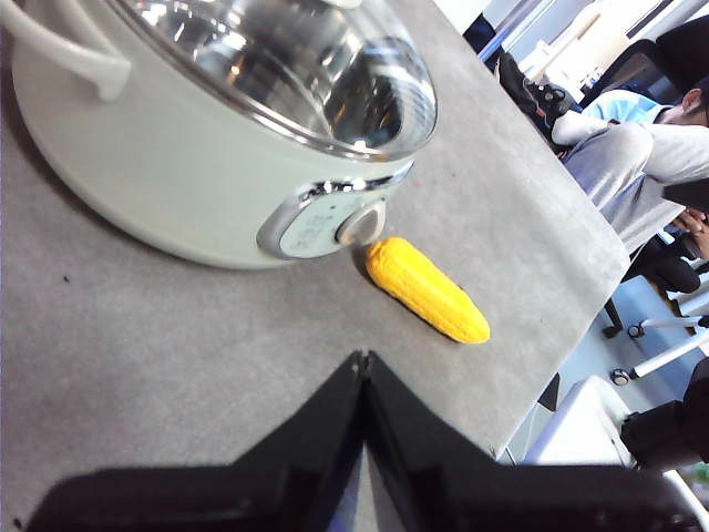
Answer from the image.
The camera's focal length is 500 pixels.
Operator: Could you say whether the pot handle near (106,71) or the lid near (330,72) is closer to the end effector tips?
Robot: the pot handle
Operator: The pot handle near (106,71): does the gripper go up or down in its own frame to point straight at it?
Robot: up
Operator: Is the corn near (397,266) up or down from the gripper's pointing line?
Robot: down
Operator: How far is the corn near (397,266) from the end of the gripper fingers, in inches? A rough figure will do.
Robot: approximately 11 inches
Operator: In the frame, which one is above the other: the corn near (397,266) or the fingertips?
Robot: the corn near (397,266)
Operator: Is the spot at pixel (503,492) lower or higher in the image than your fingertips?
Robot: lower
